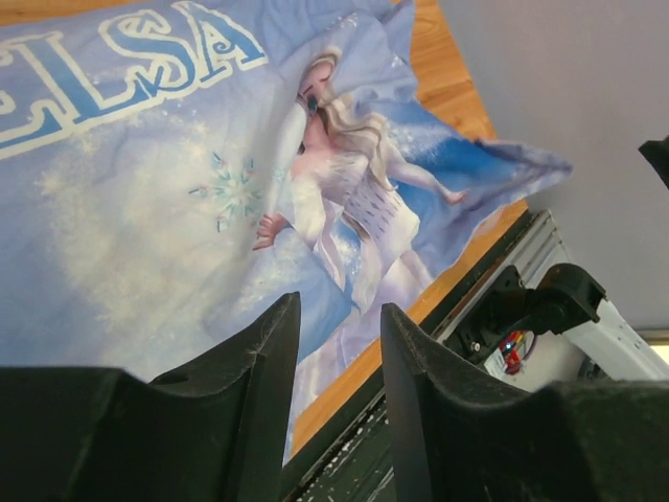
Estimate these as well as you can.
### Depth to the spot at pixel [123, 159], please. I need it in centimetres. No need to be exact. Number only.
26

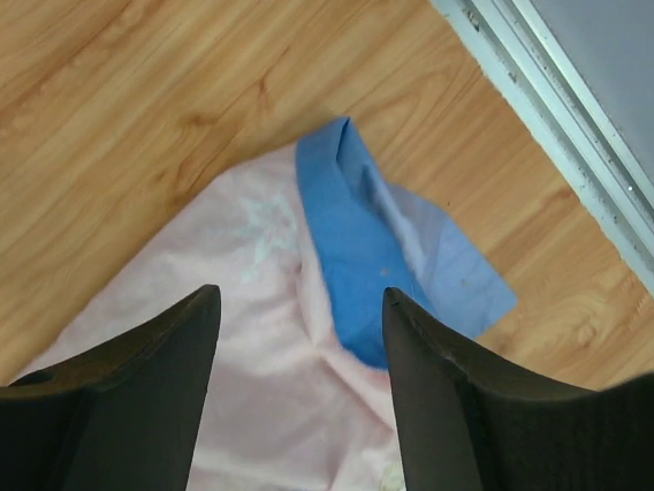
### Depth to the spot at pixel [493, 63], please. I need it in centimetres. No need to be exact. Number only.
27

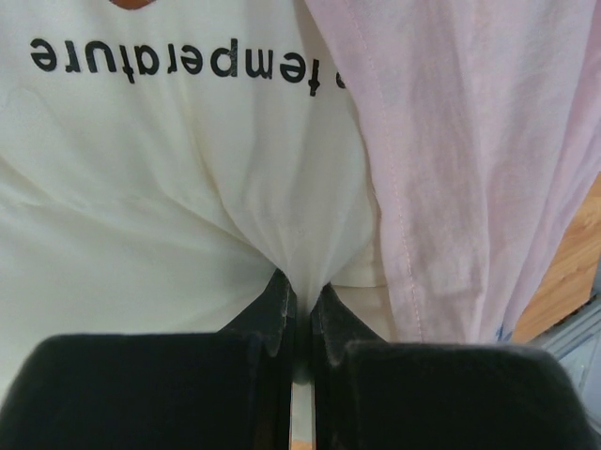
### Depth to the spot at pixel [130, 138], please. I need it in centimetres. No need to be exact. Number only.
12

